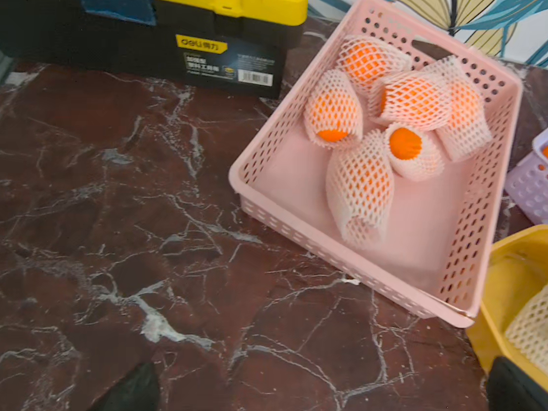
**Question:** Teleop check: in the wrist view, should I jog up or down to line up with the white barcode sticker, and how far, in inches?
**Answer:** Up by 0.5 inches

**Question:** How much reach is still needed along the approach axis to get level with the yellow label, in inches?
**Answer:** 13.1 inches

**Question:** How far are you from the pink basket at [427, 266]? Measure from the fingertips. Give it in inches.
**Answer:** 12.9 inches

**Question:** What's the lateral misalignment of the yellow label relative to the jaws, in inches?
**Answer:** Left by 5.9 inches

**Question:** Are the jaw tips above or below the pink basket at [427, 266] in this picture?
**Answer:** Below

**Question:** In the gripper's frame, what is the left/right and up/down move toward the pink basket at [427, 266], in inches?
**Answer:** Right by 4.9 inches / down by 6.8 inches

